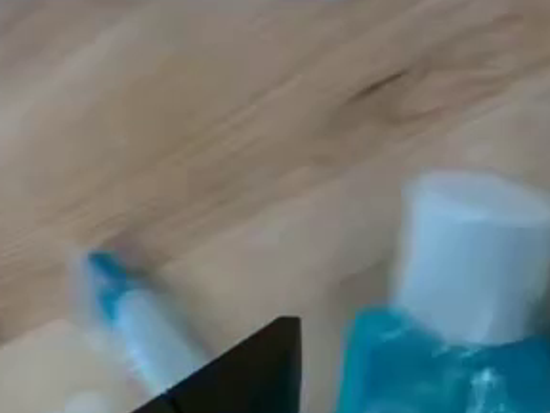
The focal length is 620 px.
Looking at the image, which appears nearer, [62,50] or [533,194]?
[533,194]

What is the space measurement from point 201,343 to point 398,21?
0.244 feet

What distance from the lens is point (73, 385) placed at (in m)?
0.15

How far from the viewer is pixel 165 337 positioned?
0.423ft

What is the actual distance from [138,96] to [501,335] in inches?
3.01

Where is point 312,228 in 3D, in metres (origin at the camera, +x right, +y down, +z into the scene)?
(0.007, 0.004, 0.112)

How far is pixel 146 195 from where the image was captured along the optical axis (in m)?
0.12

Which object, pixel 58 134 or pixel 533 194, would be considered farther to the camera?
pixel 58 134

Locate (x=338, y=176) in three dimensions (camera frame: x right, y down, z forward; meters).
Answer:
(0.011, -0.005, 0.107)

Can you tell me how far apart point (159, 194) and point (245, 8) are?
0.04 metres

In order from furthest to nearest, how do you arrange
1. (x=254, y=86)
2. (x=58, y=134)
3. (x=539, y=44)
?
(x=58, y=134), (x=254, y=86), (x=539, y=44)

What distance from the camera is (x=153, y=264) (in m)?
0.13

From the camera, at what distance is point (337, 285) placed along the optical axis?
113 millimetres

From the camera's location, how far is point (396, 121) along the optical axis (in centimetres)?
10.0

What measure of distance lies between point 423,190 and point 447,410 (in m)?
0.04

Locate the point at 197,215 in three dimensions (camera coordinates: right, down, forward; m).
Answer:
(-0.014, 0.002, 0.121)

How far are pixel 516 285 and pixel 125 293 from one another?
7.8 centimetres

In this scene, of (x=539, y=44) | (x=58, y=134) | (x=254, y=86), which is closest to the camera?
(x=539, y=44)

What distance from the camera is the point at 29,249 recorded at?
0.462 ft

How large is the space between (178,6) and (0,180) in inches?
2.23

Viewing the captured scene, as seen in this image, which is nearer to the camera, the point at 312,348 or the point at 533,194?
the point at 533,194

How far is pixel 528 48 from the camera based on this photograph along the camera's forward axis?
88mm

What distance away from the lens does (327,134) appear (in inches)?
4.14
